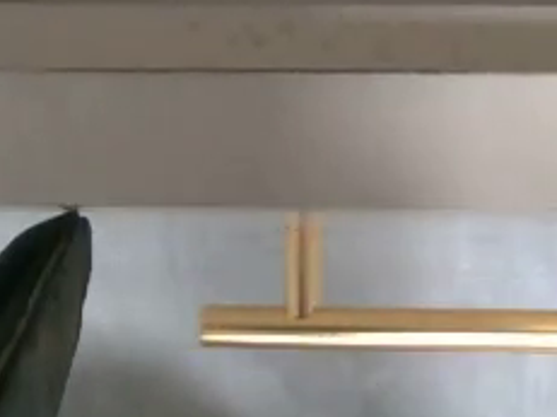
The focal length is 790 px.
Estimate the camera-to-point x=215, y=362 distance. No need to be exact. It's roughly 66 cm from the lens.
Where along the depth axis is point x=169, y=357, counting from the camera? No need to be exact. It's 66 cm away.
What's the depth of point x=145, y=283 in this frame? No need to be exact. 66 cm from the camera.
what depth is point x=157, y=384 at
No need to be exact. Somewhere near 66 cm.
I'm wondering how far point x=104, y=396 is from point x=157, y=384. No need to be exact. They're about 5 cm apart.
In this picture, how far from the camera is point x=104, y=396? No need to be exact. That's 67 cm.
